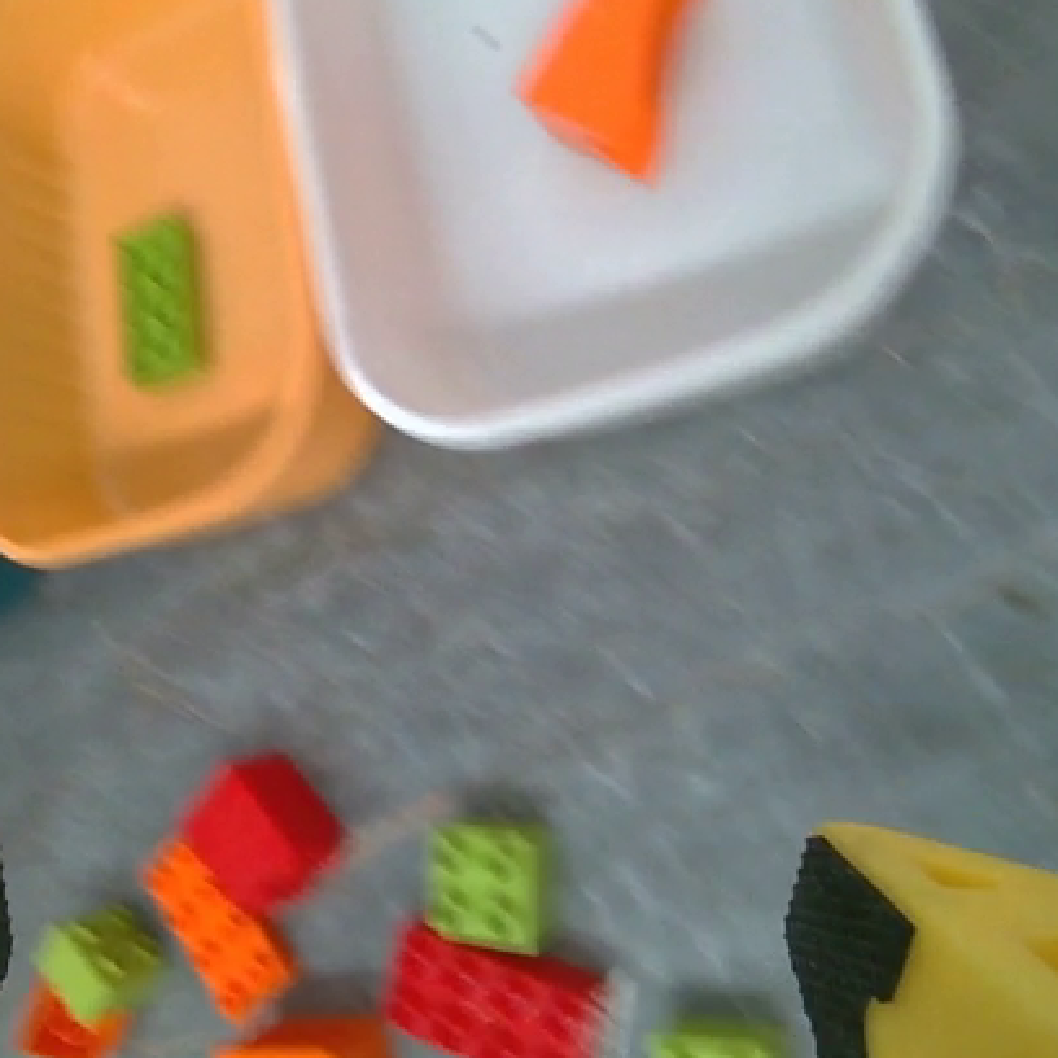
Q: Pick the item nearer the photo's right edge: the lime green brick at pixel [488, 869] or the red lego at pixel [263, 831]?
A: the lime green brick
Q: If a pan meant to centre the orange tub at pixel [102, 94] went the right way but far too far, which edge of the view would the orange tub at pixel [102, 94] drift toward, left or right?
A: right
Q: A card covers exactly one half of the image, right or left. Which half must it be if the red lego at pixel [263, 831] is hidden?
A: left
